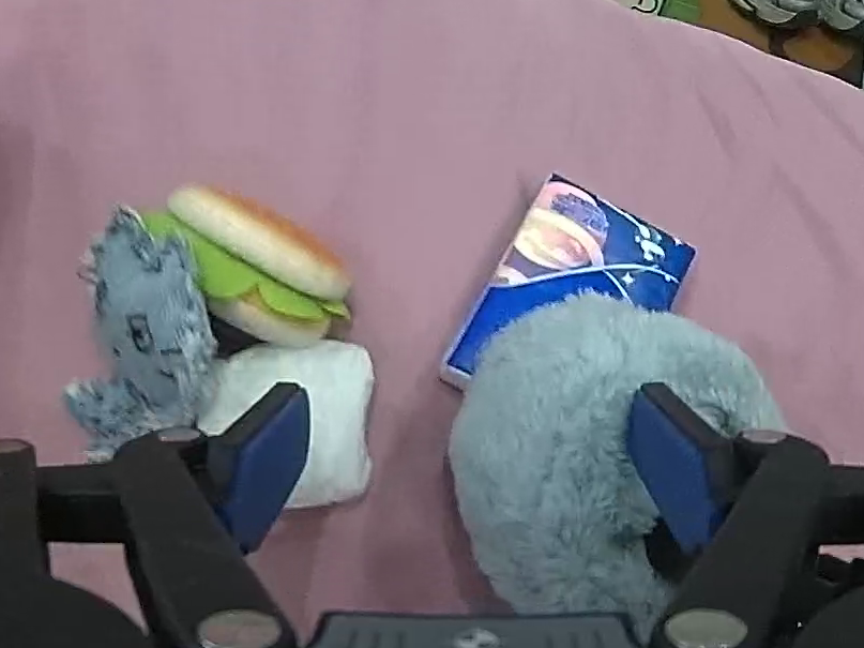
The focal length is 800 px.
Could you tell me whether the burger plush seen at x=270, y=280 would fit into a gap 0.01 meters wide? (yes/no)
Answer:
No.
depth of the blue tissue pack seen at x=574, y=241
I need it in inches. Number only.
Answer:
8.9
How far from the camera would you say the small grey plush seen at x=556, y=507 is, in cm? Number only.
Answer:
13.9
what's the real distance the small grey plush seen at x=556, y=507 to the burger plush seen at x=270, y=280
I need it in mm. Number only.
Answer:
89
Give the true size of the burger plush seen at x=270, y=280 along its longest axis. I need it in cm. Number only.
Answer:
5.7
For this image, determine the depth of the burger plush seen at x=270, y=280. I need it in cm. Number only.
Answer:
18.7
